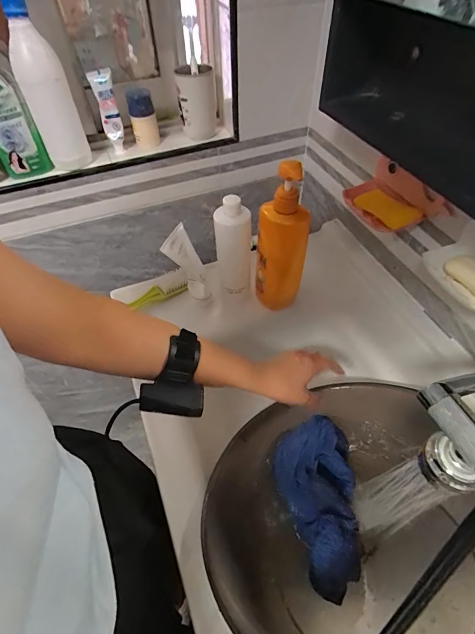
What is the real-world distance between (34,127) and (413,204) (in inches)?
26.27

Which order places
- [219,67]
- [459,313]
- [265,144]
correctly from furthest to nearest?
[265,144]
[219,67]
[459,313]

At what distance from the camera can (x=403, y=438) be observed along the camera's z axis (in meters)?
0.555

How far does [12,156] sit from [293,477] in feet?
2.334

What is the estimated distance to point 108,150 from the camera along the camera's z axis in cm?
72.1

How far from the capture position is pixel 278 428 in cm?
57.2

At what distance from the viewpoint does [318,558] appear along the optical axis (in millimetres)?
433

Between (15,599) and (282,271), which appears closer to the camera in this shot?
(15,599)

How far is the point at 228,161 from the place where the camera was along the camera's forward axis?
80.2 centimetres

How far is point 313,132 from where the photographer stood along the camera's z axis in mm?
858

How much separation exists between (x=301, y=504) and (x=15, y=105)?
78.1 centimetres

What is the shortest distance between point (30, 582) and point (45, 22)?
782 mm

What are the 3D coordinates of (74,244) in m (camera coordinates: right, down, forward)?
(-0.358, -0.158, 0.780)

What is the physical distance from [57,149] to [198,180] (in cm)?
28.9

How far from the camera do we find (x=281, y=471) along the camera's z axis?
52.8cm

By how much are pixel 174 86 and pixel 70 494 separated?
0.749 m

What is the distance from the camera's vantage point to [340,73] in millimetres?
616

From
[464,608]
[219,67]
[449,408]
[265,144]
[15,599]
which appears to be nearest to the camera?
[15,599]

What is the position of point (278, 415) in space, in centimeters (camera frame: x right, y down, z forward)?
(6.7, 16.0, 57.6)

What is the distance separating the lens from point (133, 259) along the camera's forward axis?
0.866 meters

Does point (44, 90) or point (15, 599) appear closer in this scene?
point (15, 599)

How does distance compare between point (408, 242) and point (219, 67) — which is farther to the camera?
point (219, 67)

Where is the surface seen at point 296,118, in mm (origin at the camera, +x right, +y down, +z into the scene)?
(158, -526, 943)
